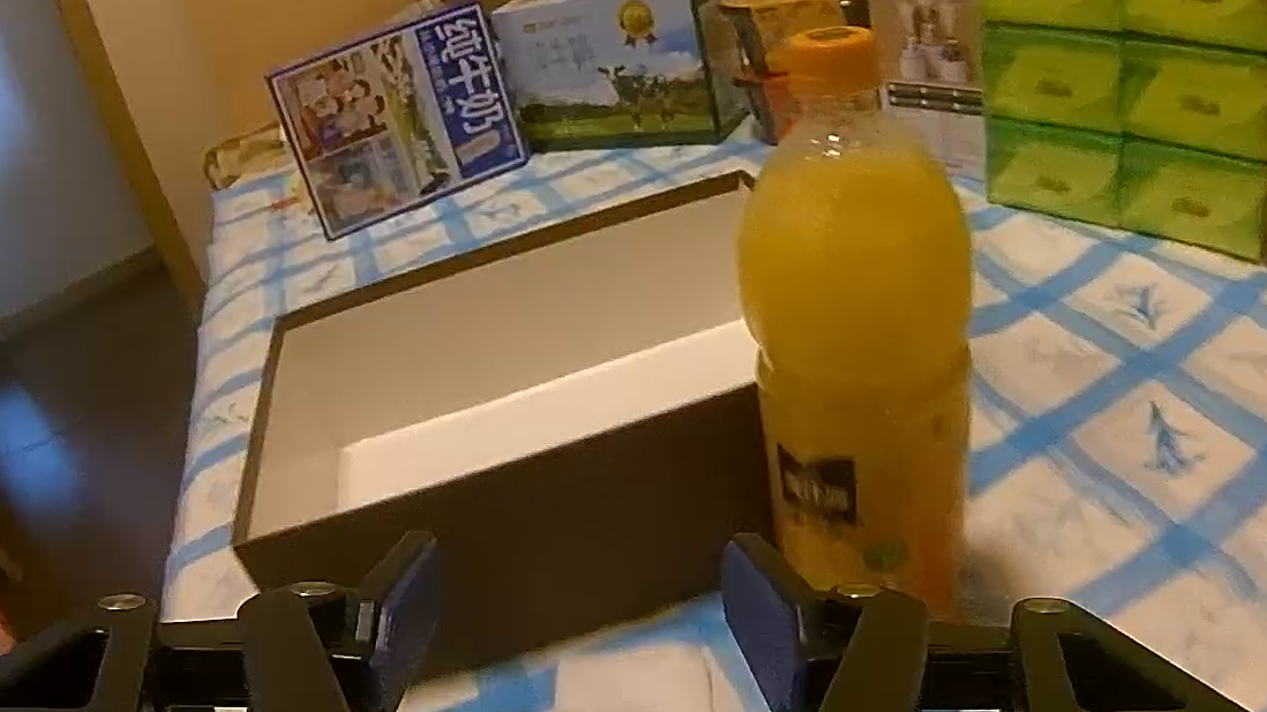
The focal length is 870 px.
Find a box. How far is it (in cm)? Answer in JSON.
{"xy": [400, 117], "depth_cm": 102.1}
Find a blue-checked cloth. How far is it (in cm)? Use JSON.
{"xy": [1202, 450], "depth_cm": 40.0}
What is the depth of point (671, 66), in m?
0.974
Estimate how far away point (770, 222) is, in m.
0.295
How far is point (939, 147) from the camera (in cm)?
76.8
